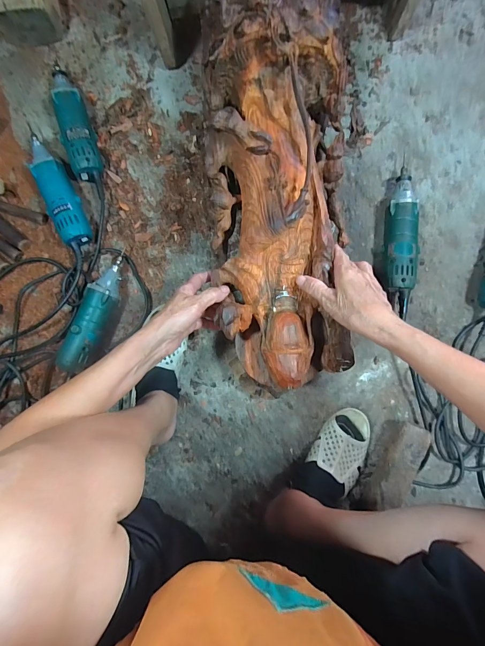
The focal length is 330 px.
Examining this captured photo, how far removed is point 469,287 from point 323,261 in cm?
33.8

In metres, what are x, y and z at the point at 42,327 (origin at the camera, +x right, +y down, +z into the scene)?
(-0.367, 0.007, 0.605)

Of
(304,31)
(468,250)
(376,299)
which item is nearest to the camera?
(376,299)

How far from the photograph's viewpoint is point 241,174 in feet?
1.51

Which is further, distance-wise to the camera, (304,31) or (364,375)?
(364,375)

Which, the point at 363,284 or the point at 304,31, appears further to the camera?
the point at 304,31

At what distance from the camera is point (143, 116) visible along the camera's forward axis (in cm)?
61.7

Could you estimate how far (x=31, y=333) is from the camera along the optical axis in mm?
600

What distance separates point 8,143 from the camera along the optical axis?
612 millimetres

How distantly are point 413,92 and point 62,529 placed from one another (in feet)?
2.60

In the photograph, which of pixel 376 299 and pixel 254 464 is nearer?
pixel 376 299

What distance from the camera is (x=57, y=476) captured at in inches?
7.85

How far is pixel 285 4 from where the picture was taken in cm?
42.8

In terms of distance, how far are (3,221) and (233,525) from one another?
69.5 cm

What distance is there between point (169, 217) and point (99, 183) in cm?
13.2

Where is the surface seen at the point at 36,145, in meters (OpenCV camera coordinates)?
(-0.358, -0.308, 0.573)

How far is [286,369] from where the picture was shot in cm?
42.8

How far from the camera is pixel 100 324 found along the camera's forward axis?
0.57 metres

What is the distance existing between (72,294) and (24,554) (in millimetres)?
497

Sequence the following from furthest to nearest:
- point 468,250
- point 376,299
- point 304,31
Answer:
point 468,250 > point 304,31 > point 376,299

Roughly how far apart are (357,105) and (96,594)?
750 millimetres

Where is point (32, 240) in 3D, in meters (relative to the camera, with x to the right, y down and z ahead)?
(-0.382, -0.150, 0.601)

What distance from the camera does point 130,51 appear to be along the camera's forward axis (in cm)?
62.7
